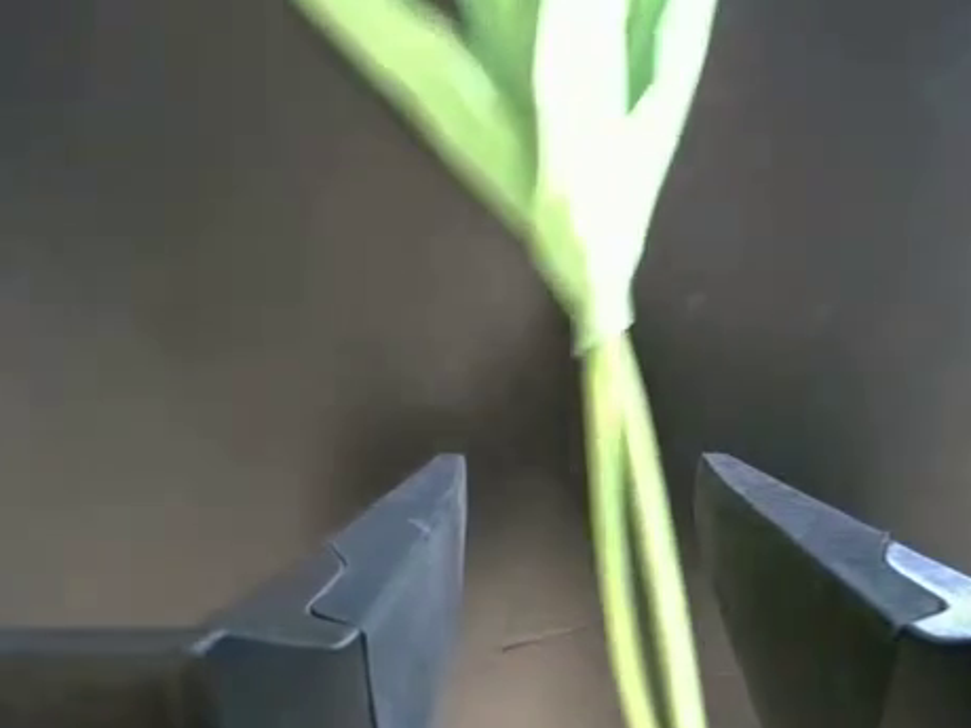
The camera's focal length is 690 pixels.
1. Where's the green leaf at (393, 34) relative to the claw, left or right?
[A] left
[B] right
A
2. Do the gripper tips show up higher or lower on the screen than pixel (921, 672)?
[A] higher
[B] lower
A
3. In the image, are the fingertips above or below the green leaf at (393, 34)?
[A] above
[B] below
B
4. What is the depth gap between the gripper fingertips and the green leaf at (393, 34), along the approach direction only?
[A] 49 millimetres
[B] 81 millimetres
A
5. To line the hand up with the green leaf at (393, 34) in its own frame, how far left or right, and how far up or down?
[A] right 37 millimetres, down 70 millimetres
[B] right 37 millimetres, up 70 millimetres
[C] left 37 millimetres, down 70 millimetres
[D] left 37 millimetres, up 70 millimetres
D
